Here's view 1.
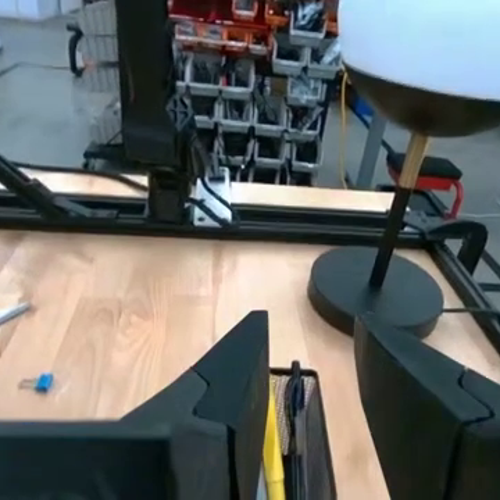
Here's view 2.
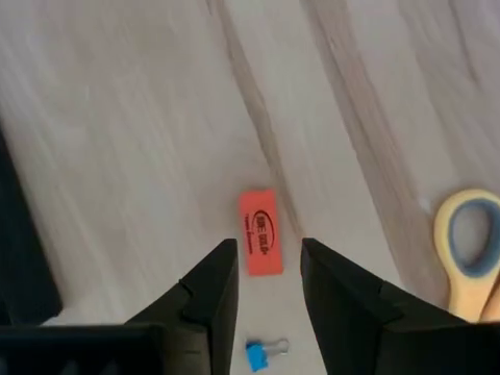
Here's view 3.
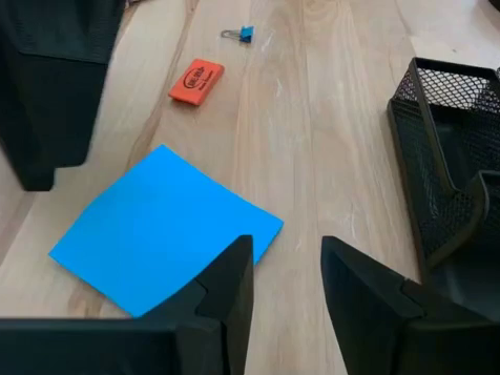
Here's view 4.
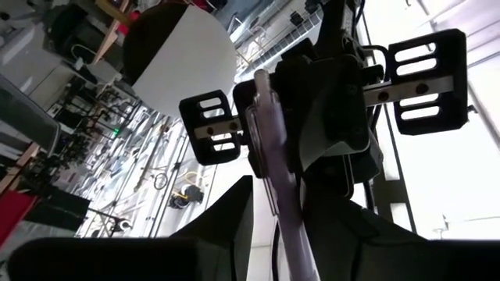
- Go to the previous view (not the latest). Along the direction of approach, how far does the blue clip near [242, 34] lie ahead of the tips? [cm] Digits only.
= 19.3
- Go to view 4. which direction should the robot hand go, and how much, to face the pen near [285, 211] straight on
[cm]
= right: 0.4 / down: 0.9
